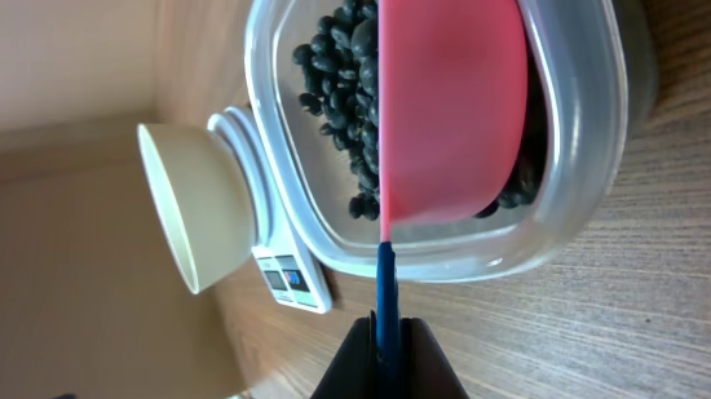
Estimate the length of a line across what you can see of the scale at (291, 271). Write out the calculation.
Actual span: about 20.9 cm
Edges: (221, 113), (308, 310)
Span in the image = sqrt((308 - 221)^2 + (310 - 113)^2) = 215 px
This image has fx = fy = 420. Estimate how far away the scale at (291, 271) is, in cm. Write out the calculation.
Depth = focal length * actual span / span in the image = 420 * 20.9 / 215 = 40.8 cm
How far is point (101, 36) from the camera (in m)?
0.678
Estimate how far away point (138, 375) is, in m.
0.990
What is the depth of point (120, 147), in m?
1.032
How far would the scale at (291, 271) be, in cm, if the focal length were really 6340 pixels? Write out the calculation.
Depth = focal length * actual span / span in the image = 6340 * 20.9 / 215 = 616.3 cm
